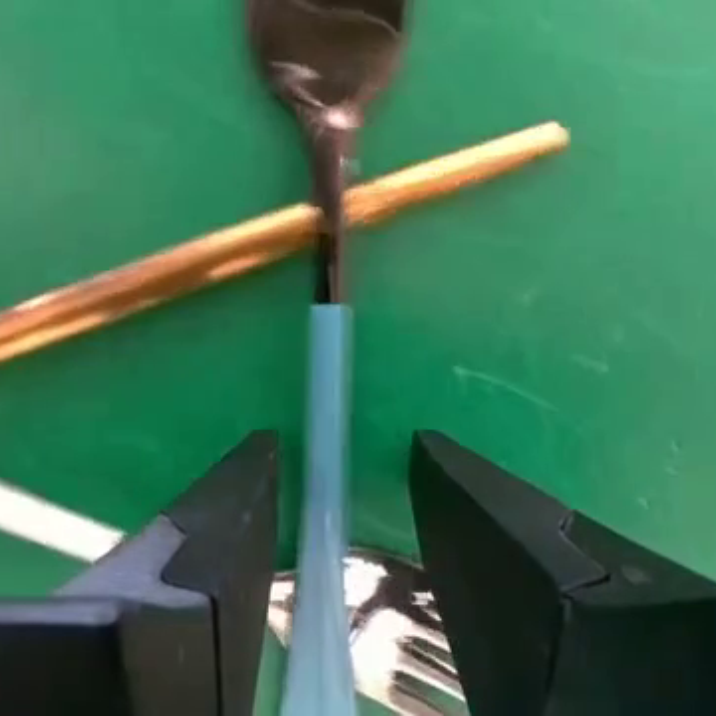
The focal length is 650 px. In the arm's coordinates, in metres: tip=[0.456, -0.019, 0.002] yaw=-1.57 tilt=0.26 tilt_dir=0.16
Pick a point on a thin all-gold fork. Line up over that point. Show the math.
Thin all-gold fork: at (142, 289)
Going straight down, the gripper lands at: (358, 465)
Gap right in the image ≈ -0.035 m
Gap up in the image ≈ 0.030 m
Image right, in the arm's axes = (cos(yaw), sin(yaw)) = (cos(-1.57), sin(-1.57)) = (0.001, -1.000)
Image up, in the arm's axes = (-sin(yaw), cos(yaw)) = (1.000, 0.001)
Move = gap right * image right + gap up * image up = -0.035 * (0.001, -1.000) + 0.030 * (1.000, 0.001) = (0.030, 0.035) m
Goal = tip + move = (0.456, -0.019) + (0.030, 0.035) = (0.486, 0.016) m
Length of the move = sqrt(0.030^2 + 0.035^2) = 0.046 m
Lined up already (within 0.02 m)? 0.046 >= 0.02, so no
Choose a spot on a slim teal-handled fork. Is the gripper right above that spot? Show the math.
Slim teal-handled fork: at (325, 378)
Going straight down, the gripper lands at: (358, 465)
Gap right in the image ≈ -0.006 m
Gap up in the image ≈ 0.015 m
Image right, in the arm's axes = (cos(yaw), sin(yaw)) = (cos(-1.57), sin(-1.57)) = (0.001, -1.000)
Image up, in the arm's axes = (-sin(yaw), cos(yaw)) = (1.000, 0.001)
Move = gap right * image right + gap up * image up = -0.006 * (0.001, -1.000) + 0.015 * (1.000, 0.001) = (0.015, 0.006) m
Goal = tip + move = (0.456, -0.019) + (0.015, 0.006) = (0.471, -0.013) m
Length of the move = sqrt(0.015^2 + 0.006^2) = 0.016 m
Lined up (within 0.02 m)? 0.016 < 0.02, so yes
